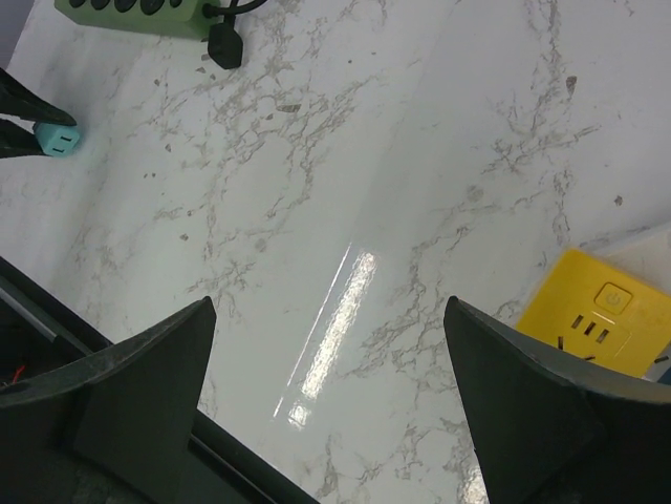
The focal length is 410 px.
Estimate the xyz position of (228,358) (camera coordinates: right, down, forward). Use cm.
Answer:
(-9.9, 9.9, 38.4)

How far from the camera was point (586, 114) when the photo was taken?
11.75 inches

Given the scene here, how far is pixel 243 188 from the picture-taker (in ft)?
1.316

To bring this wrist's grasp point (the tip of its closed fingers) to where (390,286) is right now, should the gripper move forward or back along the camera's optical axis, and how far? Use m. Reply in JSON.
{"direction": "forward", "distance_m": 0.187}

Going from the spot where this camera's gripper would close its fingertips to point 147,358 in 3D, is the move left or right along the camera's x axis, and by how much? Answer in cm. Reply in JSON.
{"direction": "left", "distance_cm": 4.2}

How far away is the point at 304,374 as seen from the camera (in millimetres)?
354

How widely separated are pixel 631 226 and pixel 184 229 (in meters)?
0.387

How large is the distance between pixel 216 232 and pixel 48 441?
355 mm

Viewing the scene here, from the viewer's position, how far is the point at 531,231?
302mm

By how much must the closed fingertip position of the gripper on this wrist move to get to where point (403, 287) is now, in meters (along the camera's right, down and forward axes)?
(0.058, 0.007, 0.183)

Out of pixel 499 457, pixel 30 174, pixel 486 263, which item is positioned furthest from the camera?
pixel 30 174

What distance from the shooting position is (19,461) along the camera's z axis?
58 mm

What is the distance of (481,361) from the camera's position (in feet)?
0.374

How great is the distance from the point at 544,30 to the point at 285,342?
33.0 centimetres

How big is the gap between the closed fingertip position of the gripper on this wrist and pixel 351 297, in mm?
199

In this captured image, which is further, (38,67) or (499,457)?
(38,67)

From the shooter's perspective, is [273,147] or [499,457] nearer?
[499,457]

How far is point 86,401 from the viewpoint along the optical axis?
7.2 cm

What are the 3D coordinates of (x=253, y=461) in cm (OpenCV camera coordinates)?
(-7.2, 18.7, 36.5)

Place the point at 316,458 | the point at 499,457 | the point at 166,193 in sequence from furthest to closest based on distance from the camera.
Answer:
the point at 166,193, the point at 316,458, the point at 499,457

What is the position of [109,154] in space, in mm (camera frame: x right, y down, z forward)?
(-263, -115, 478)

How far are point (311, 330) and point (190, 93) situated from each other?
28.9 centimetres

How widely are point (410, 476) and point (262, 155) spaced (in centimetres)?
30.6

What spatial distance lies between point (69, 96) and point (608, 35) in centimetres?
58.5

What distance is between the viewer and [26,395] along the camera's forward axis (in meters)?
0.069

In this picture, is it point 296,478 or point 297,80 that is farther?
point 297,80

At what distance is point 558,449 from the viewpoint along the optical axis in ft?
0.251
